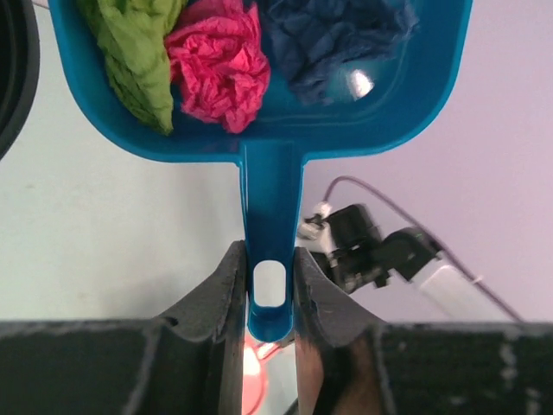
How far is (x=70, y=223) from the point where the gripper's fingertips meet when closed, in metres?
0.386

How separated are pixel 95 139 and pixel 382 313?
709mm

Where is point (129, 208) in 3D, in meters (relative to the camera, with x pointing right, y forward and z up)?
(-0.209, 0.526, -0.002)

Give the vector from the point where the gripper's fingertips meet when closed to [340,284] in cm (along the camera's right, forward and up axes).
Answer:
(9.3, 38.3, -9.3)

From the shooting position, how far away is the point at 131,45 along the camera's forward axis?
0.111 m

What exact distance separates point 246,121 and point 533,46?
0.786 meters

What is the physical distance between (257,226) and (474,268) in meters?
0.780

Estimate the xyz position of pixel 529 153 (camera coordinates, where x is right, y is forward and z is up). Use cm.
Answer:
(48.4, 70.2, 10.3)

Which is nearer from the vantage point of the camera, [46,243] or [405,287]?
[46,243]

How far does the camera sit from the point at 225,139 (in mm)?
128

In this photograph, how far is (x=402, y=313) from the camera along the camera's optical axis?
85.5cm

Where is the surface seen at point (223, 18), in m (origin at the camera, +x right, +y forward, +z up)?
(-0.016, 0.115, 0.058)

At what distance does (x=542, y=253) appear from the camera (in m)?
0.711

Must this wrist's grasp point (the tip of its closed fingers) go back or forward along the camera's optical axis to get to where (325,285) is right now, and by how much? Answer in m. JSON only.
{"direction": "back", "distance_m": 0.051}

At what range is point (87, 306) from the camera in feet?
1.422

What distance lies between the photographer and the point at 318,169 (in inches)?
35.73

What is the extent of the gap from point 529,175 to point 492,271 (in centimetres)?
20.4

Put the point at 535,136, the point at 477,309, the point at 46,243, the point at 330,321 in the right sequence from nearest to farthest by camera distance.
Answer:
the point at 330,321 < the point at 46,243 < the point at 477,309 < the point at 535,136

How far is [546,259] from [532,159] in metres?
0.196

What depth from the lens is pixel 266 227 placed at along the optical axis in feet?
0.417

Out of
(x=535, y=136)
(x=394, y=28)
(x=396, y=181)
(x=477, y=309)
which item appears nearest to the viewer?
(x=394, y=28)

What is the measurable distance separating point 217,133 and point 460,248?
2.547 ft

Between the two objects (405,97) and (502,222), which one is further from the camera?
(502,222)

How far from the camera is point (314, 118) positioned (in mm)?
135

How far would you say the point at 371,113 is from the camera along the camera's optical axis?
0.438ft

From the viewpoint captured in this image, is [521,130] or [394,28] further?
[521,130]

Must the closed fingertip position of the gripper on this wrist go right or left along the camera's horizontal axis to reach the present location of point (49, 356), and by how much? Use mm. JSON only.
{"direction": "left", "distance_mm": 19}
